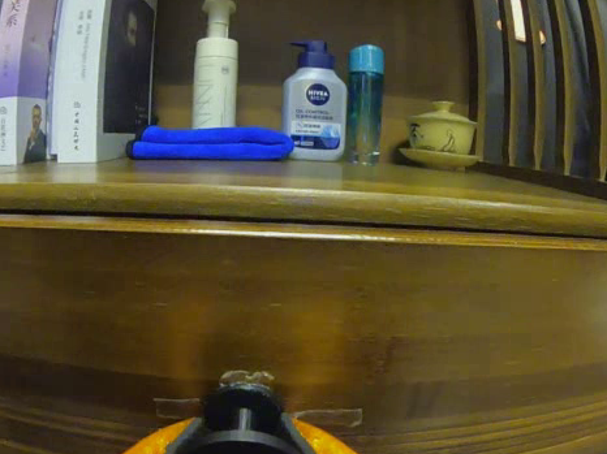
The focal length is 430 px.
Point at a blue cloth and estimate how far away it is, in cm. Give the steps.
Location: (254, 143)
Edge pixels: (130, 143), (292, 143)
Span in the image = 292 - 130 = 162 px
True span ≈ 13.1 cm
Distance = focal length * true span / span in the image = 430 * 13.1 / 162 = 34.8 cm
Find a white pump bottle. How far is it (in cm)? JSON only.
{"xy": [219, 48], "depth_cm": 35.7}
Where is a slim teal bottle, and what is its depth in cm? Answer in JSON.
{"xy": [364, 55], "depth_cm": 35.9}
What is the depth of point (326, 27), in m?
0.442
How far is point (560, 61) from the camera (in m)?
0.263
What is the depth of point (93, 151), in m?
0.292
